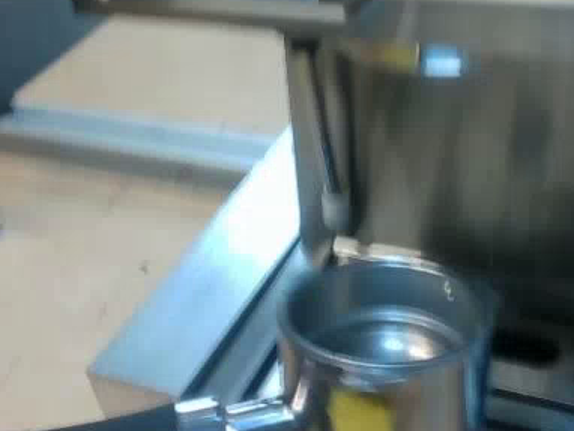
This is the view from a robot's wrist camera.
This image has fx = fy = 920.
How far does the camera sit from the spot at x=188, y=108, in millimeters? 691 millimeters.
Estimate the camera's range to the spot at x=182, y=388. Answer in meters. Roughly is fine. Estimated at 0.39 meters.
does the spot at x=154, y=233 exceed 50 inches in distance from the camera no
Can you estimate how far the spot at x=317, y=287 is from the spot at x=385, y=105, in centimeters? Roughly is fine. roughly 14 centimeters
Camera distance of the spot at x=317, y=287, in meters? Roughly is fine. Roughly 0.27 meters from the viewpoint.
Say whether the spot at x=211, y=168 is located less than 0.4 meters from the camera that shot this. no
